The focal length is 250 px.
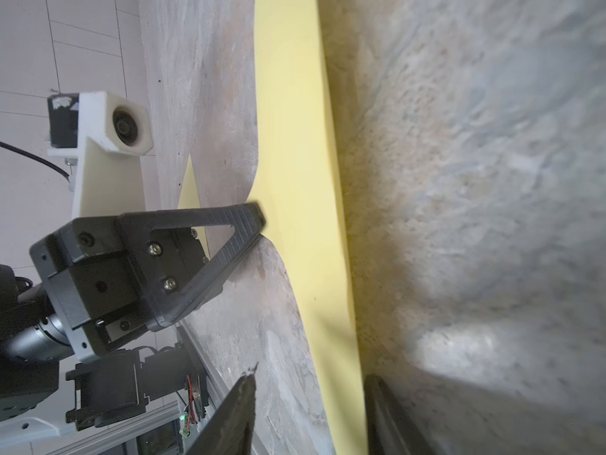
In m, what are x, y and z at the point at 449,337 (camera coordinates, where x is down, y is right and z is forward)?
(0.029, 0.042, 0.070)

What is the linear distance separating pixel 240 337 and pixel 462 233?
205 mm

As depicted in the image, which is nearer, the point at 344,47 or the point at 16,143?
the point at 344,47

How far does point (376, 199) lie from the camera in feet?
0.286

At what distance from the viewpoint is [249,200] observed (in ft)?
0.554

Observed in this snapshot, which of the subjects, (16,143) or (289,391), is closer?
(289,391)

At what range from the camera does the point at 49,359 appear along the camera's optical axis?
18.6 centimetres

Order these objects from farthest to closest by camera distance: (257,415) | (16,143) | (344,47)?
(16,143) > (257,415) > (344,47)

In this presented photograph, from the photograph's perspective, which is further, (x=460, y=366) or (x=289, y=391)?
(x=289, y=391)

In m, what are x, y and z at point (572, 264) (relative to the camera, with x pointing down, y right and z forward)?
(0.007, 0.053, 0.048)

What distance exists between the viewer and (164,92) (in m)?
0.435

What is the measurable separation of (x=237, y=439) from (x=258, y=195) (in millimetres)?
115

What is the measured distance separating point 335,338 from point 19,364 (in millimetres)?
237

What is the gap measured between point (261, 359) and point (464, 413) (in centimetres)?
14.9

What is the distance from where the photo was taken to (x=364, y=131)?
8.8 cm

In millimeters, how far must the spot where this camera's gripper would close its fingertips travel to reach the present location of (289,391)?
74

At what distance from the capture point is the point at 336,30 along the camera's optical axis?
93 millimetres

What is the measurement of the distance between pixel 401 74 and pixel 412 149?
0.068 feet

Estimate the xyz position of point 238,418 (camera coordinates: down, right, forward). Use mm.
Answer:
(49, -18, 68)

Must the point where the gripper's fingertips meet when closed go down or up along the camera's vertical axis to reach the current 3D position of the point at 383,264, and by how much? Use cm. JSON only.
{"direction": "up", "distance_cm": 4.3}

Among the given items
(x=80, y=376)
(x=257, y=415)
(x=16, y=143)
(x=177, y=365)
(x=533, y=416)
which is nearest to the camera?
(x=533, y=416)

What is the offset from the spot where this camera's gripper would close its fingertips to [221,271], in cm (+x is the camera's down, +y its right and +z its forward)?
(-3.1, -5.2, 6.1)

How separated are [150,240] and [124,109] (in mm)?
83

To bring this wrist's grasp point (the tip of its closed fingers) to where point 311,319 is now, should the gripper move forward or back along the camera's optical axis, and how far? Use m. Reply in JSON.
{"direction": "forward", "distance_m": 0.028}

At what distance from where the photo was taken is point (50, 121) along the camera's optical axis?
0.534ft

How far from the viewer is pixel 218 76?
0.692 ft

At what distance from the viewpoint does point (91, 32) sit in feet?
2.141
